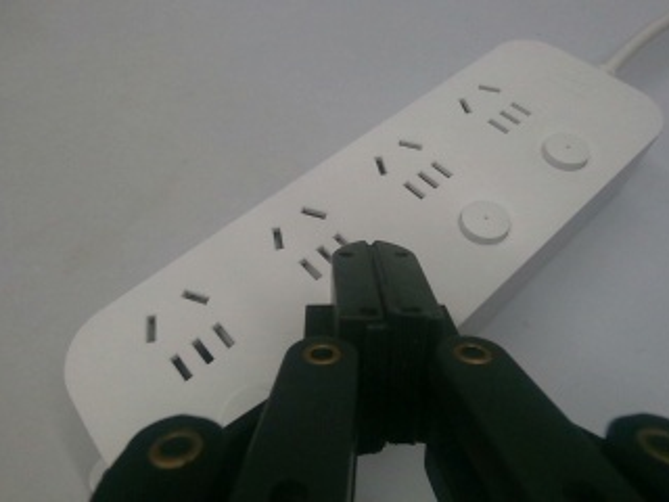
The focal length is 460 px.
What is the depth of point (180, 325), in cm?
11.8
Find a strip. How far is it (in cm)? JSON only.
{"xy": [350, 189], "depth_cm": 14.2}
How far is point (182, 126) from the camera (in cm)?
20.0
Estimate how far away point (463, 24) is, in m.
0.239
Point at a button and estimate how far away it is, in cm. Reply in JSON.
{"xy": [486, 222], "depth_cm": 13.2}
